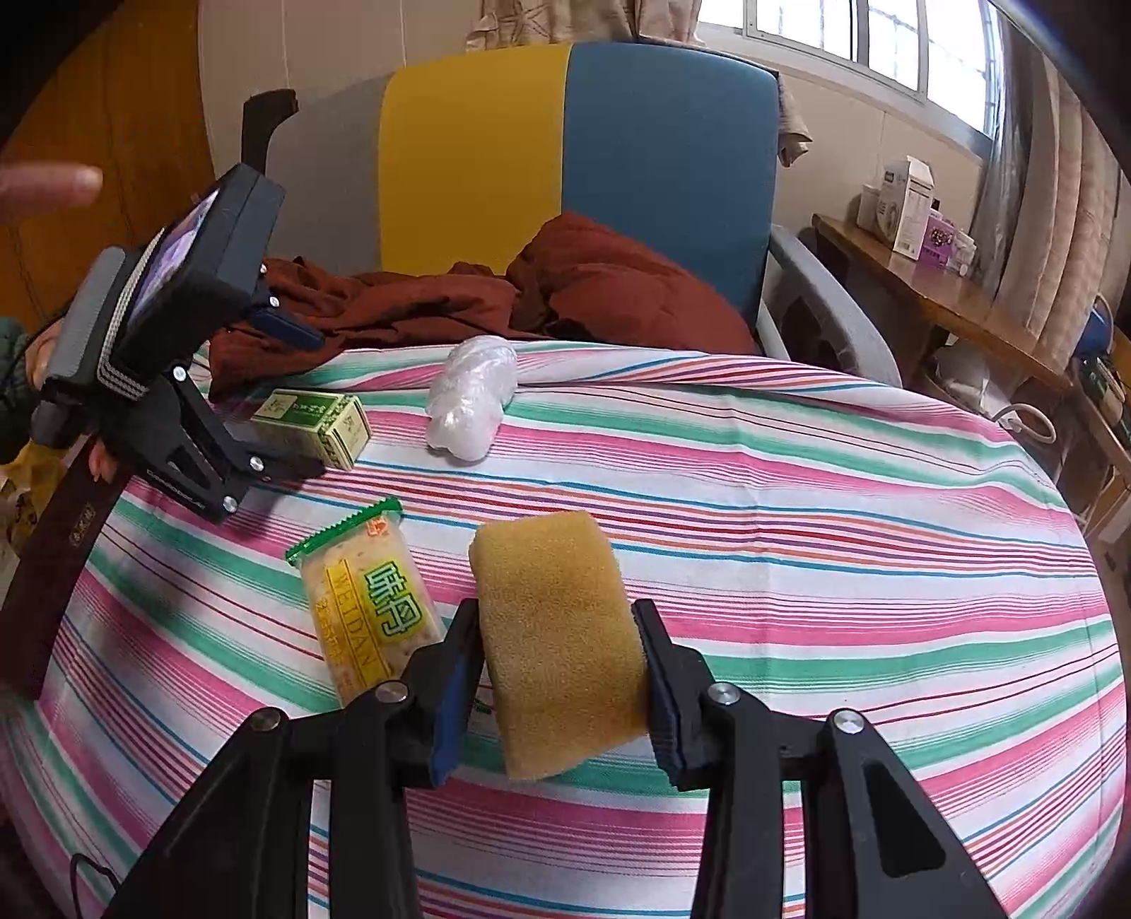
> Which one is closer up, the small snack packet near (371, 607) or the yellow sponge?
The yellow sponge
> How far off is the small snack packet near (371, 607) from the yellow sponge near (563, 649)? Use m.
Approx. 0.089 metres
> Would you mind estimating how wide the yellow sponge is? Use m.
Approx. 0.037 metres
